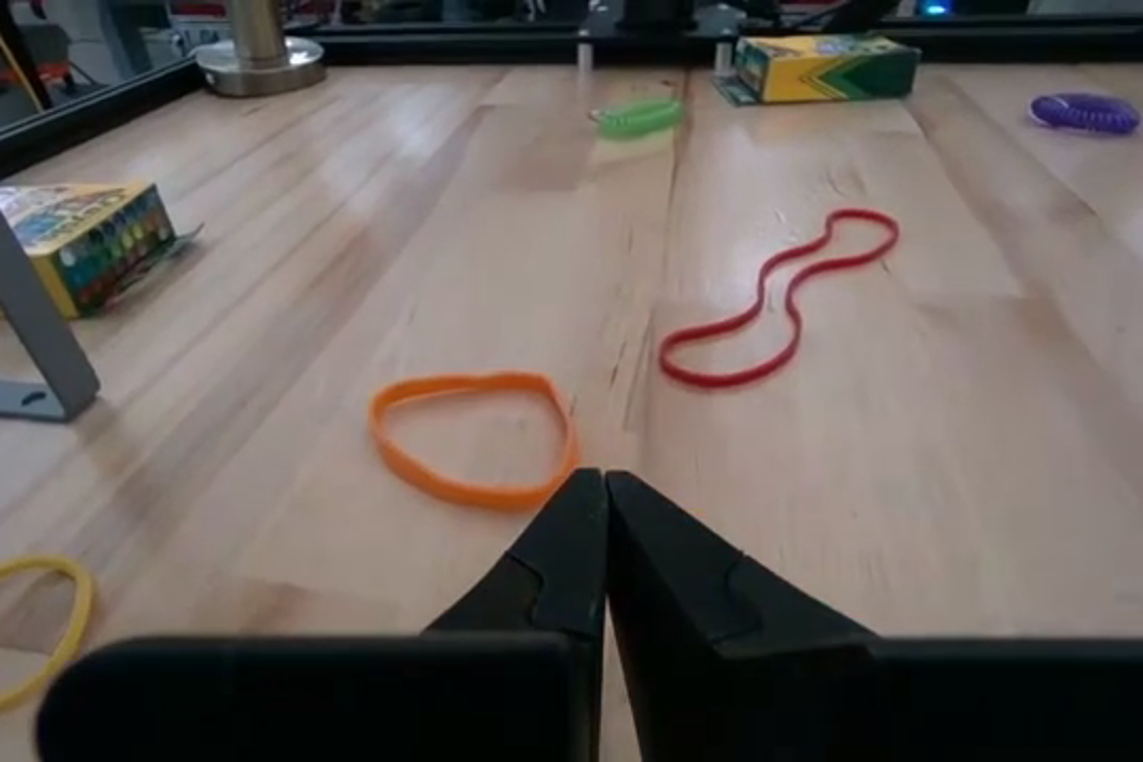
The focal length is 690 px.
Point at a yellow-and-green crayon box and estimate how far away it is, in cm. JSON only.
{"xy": [813, 66], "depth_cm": 43.2}
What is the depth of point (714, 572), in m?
0.07
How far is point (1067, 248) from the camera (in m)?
0.27
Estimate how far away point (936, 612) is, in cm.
14.6
